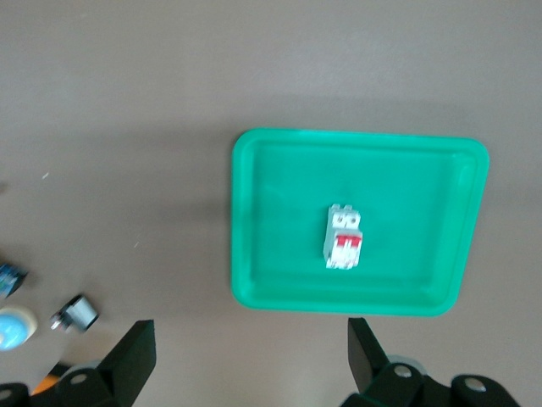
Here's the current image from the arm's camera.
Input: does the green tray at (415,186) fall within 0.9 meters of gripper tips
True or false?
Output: True.
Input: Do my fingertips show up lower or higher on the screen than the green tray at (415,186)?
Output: Lower.
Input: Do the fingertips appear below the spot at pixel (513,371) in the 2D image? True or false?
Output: False.
